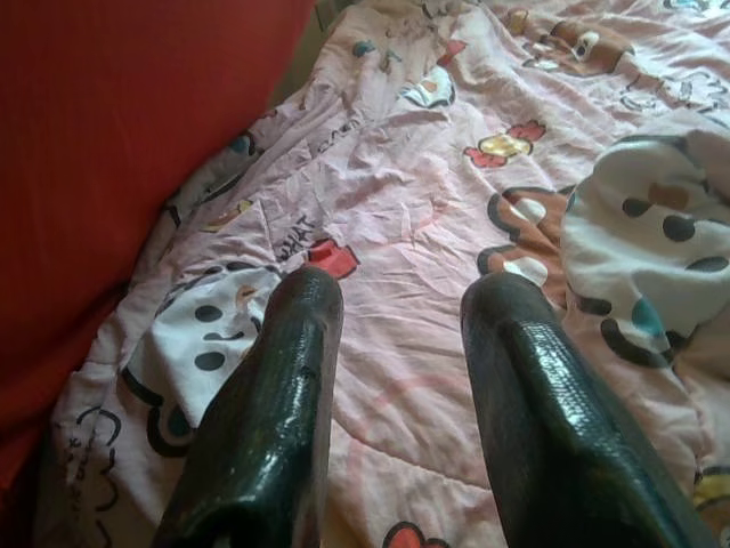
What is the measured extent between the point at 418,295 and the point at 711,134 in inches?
9.41

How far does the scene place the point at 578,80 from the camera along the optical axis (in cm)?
68.6

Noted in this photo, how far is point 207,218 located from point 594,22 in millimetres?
775

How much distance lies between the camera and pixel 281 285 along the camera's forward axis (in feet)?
0.317

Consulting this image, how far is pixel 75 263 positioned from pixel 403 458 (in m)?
0.320

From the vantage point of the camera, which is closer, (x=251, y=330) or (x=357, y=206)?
(x=251, y=330)

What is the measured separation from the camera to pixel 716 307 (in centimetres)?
27.4

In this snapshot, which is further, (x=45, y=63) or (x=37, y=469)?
(x=37, y=469)

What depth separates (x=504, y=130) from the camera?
0.597m

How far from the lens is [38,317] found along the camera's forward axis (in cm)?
37.6

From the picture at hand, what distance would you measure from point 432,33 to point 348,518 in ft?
3.014

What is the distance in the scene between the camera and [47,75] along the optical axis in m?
0.266

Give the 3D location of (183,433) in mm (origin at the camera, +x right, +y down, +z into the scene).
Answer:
(-140, 121, 350)

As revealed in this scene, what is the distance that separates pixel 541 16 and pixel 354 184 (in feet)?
2.083

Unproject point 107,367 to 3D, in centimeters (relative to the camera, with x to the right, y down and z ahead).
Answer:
(-24.3, 8.7, 43.1)

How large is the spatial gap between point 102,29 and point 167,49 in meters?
0.075

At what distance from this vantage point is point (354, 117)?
0.662 meters

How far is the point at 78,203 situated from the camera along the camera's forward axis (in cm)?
35.6

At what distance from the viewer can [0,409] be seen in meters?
0.372

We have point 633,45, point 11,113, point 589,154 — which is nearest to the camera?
point 11,113

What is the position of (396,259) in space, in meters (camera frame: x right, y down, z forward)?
(0.028, -0.014, 0.444)

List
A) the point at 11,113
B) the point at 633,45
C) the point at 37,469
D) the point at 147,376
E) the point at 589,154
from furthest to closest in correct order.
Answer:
the point at 633,45 → the point at 589,154 → the point at 37,469 → the point at 147,376 → the point at 11,113

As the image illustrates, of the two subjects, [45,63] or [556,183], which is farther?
[556,183]
